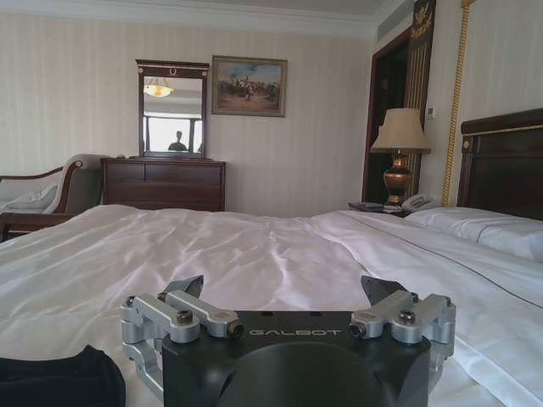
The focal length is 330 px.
farther item, the point at <61, 322> vs the point at <442, 171>: the point at <442, 171>
the point at <310, 244>/the point at <75, 341> farther from lens: the point at <310, 244>
closer to camera (the point at <20, 318> vs the point at <337, 177>): the point at <20, 318>
real distance the point at <310, 244> to the point at <61, 322>: 0.794 m
the point at <404, 55> range from camera: 3.182 m
